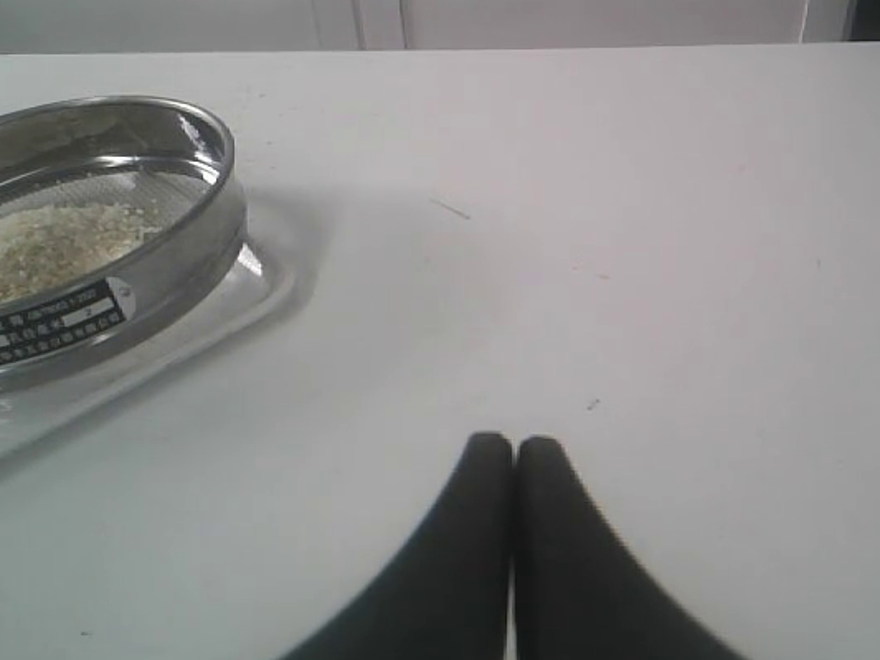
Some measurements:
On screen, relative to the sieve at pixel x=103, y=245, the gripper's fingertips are lower.
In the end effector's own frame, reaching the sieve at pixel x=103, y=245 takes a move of 9.0 inches to the left, 3.0 inches down and 13.5 inches forward.
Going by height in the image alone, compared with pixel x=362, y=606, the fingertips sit higher.
